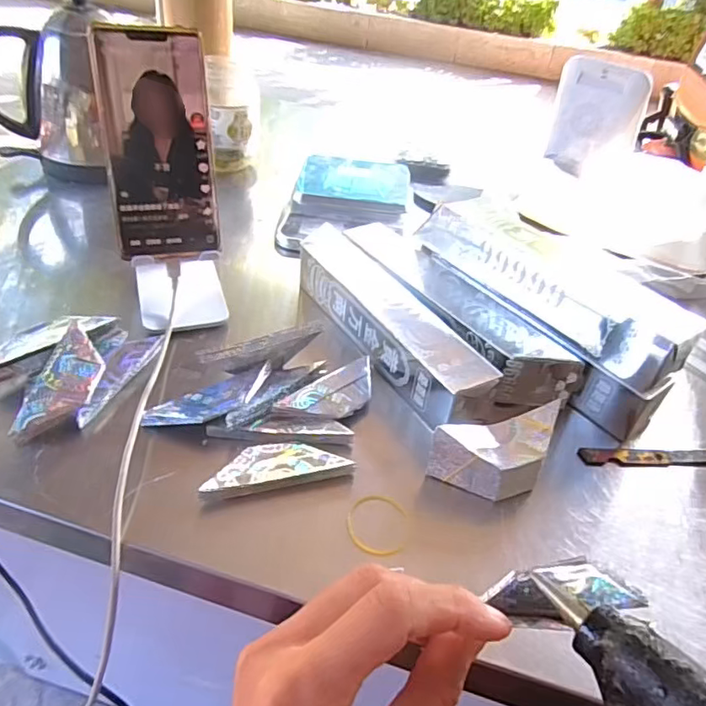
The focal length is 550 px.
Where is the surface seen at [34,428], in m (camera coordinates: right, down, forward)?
(-0.189, 0.045, 0.324)

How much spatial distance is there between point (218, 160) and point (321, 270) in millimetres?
281

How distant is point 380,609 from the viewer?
17.6 centimetres

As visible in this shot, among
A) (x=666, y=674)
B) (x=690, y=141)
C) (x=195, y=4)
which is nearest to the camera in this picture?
(x=666, y=674)

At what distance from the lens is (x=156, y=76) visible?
375 mm

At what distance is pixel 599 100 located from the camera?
660 mm

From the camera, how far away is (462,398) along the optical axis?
0.337 m

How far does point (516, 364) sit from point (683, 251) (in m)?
0.303

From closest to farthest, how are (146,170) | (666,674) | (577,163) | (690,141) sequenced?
(666,674)
(146,170)
(577,163)
(690,141)

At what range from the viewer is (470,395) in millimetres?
339

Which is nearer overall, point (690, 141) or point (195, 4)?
point (195, 4)

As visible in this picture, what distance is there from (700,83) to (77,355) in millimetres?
2668

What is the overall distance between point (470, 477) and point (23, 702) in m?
0.541

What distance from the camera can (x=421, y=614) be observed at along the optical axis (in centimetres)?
17.6

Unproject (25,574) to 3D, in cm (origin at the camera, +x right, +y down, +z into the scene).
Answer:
(-39.4, 26.6, 65.7)

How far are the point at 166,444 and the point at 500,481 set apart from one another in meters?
0.206

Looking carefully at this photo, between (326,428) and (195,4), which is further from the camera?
(195,4)

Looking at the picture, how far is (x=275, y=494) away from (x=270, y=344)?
103mm

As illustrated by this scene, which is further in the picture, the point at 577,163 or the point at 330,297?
the point at 577,163

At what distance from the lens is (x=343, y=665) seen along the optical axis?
0.171 meters

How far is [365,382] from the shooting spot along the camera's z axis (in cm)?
37.6

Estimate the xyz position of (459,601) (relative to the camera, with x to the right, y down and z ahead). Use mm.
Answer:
(36, 83, 182)

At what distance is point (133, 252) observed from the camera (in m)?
0.399
